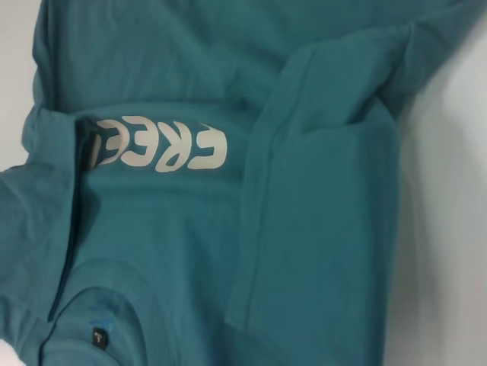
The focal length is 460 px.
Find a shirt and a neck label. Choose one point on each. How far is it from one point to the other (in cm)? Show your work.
Shirt: at (183, 69), depth ≈ 39.2 cm
Neck label: at (97, 335), depth ≈ 37.7 cm
Difference in the image plane ≈ 23.0 cm
Depth difference = 39.2 − 37.7 = 1.5 cm
Total distance = √(difference in the image plane² + depth difference²) = √(23.0² + 1.5²) = 23.0 cm
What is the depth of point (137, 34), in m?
0.45
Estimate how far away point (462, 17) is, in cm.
25.3
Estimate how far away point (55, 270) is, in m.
0.42
